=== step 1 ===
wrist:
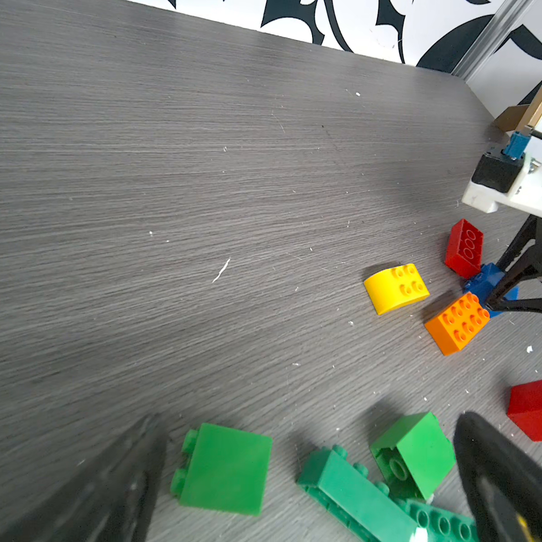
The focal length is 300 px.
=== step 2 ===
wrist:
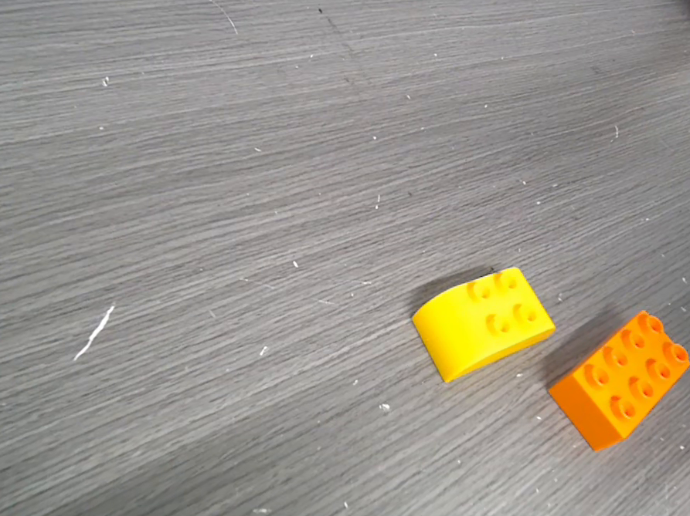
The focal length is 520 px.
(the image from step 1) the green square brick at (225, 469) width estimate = 4.1 centimetres
